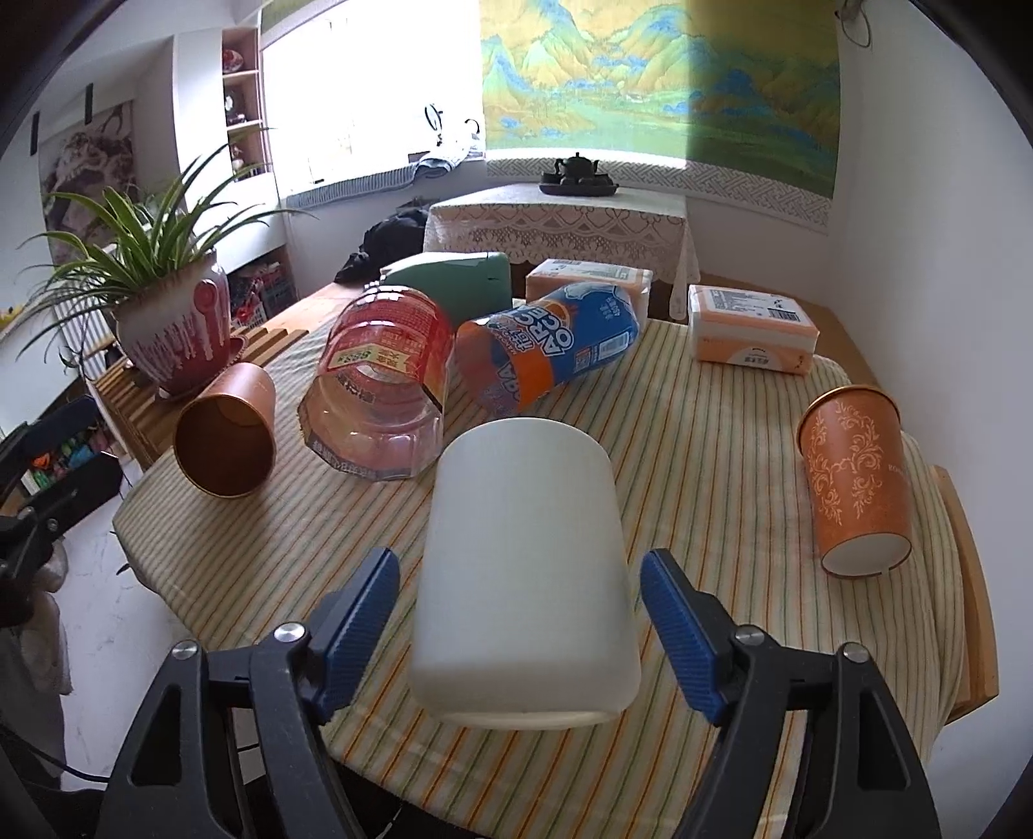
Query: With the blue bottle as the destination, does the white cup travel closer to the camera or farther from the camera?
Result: Farther.
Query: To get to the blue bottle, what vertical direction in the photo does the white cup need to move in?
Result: Up.
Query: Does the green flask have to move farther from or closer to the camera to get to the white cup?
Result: Closer.
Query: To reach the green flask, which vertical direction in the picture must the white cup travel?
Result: Up.
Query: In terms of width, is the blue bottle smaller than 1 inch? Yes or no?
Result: No.
